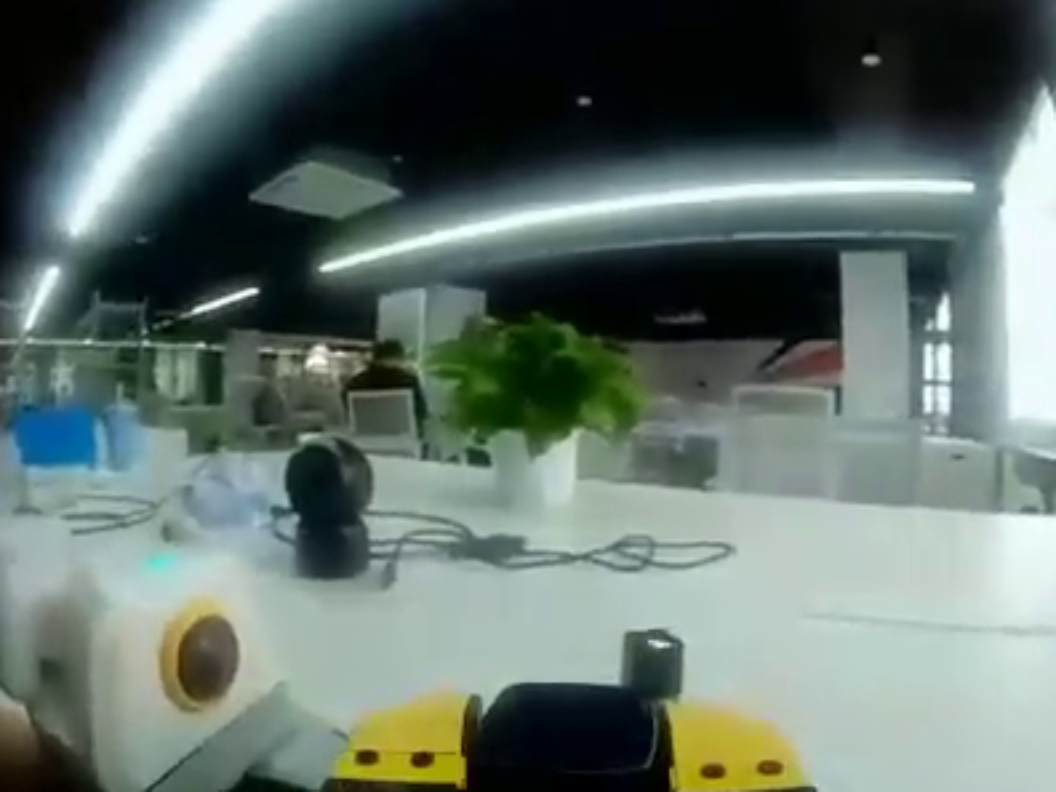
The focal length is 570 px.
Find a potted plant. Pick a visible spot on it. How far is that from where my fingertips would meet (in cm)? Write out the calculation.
Where the fingertips would meet: pixel (637, 671), depth ≈ 12.8 cm
Potted plant: pixel (537, 382), depth ≈ 87.1 cm
Ahead = object depth - fingertip depth = 87.1 - 12.8 = 74.3 cm
Right of the fingertips ≈ -9.4 cm
Down from the fingertips ≈ -14.5 cm
Distance = √(ahead² + right² + down²) = √(74.3² + (-9.4)² + (-14.5)²) = 76.3 cm
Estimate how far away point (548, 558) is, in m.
0.649
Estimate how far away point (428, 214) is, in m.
4.436
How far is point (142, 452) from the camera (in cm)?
109.0
